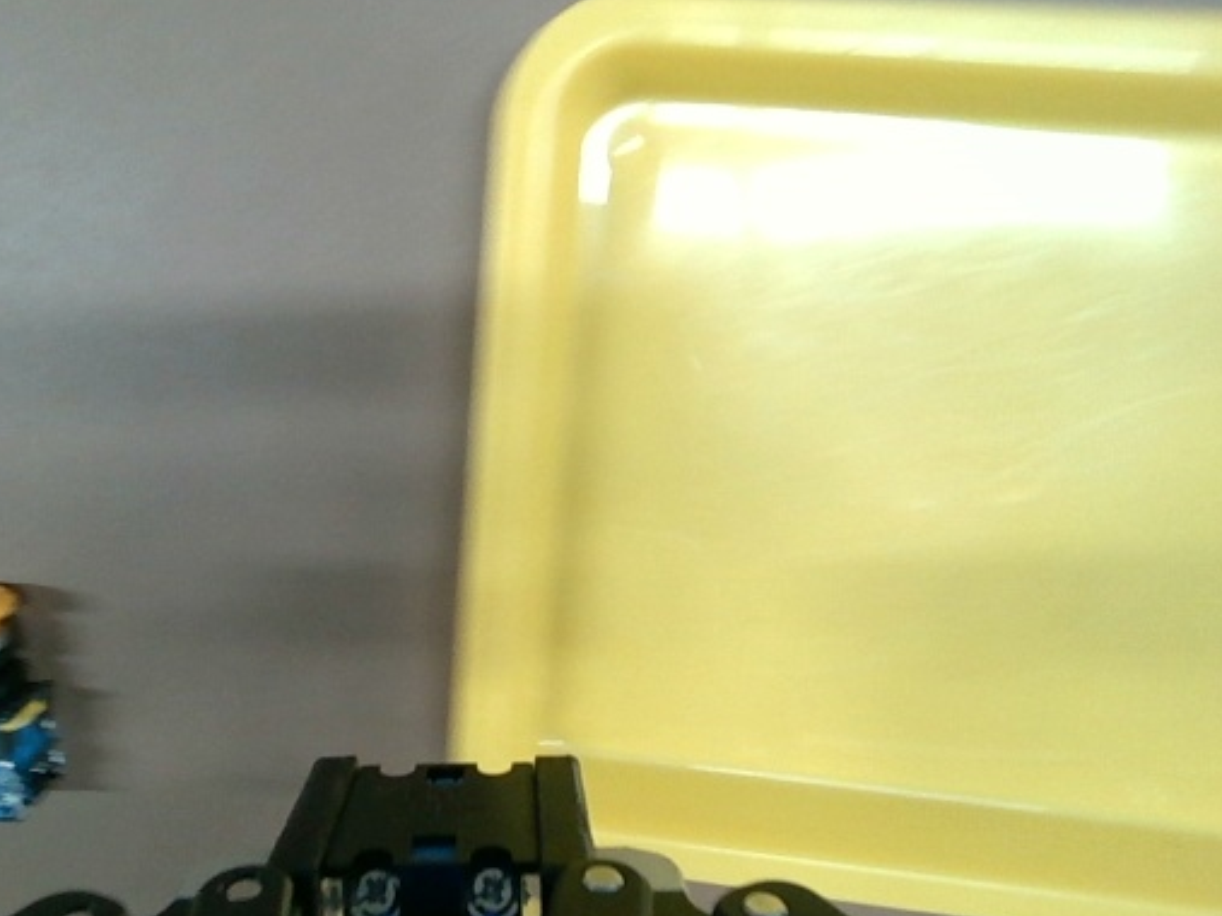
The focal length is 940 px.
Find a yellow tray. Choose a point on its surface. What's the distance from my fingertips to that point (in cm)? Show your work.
Where the fingertips would meet: pixel (445, 806), depth: about 16.4 cm
Yellow tray: pixel (868, 545), depth: about 29.7 cm
Ahead = object depth - fingertip depth = 29.7 - 16.4 = 13.3 cm
Right of the fingertips: about 12.6 cm
Down from the fingertips: about -3.4 cm
Total distance = sqrt(ahead^2 + right^2 + down^2) = sqrt(13.3^2 + 12.6^2 + (-3.4)^2) = 18.6 cm
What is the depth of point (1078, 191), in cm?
26.8
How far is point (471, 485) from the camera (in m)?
0.308
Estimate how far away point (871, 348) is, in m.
0.284
